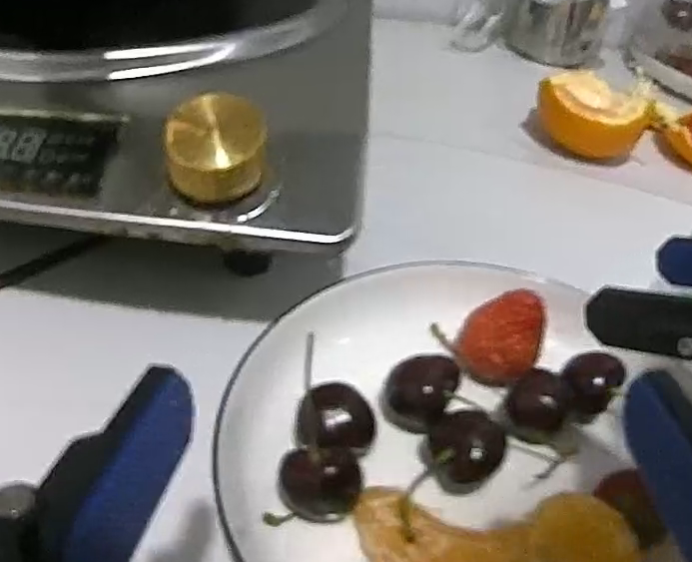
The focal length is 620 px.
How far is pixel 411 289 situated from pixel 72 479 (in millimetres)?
187

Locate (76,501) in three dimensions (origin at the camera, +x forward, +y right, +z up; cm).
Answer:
(8.0, -4.0, -3.3)

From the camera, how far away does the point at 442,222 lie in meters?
0.346

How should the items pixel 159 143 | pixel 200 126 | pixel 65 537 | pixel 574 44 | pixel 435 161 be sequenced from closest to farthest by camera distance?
pixel 65 537
pixel 200 126
pixel 159 143
pixel 435 161
pixel 574 44

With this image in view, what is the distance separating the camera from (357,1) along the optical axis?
15.77 inches

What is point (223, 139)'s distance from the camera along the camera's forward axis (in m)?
0.213

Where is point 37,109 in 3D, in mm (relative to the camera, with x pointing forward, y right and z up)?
(248, -144, 75)

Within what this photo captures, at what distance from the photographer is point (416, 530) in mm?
169

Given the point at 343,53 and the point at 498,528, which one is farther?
the point at 343,53

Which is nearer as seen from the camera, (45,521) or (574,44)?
(45,521)

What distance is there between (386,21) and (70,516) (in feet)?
2.103

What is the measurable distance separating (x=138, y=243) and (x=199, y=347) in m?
0.082

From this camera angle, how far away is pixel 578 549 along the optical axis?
0.542 ft

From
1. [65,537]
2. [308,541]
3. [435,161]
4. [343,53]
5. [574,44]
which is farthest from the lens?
[574,44]

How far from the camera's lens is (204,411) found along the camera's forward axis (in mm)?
235

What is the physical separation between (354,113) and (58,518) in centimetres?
22.4

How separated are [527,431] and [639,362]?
63mm

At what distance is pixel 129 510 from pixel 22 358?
0.182 metres

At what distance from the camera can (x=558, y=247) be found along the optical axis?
338 mm

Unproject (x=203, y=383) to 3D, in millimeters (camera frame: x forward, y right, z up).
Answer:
(245, -59, -43)

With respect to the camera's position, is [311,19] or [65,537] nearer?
[65,537]

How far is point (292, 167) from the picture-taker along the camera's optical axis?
0.239 m

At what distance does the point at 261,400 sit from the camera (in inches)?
8.31
